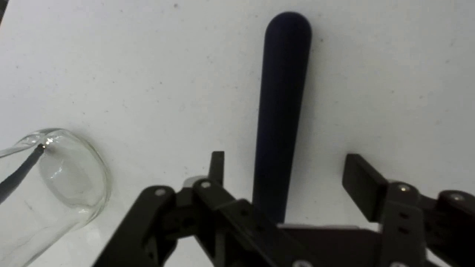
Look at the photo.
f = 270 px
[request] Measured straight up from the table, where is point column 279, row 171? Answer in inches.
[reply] ~0.7 in
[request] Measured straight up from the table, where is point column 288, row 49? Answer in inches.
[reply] ~0.8 in
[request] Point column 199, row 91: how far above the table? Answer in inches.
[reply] ~0.0 in
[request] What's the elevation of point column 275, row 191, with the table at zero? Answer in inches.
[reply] ~0.7 in
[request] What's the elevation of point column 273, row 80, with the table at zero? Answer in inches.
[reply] ~0.7 in
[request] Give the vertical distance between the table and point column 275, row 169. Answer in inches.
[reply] ~0.7 in
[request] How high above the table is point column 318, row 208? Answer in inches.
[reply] ~0.0 in
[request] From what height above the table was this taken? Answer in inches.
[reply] ~6.6 in
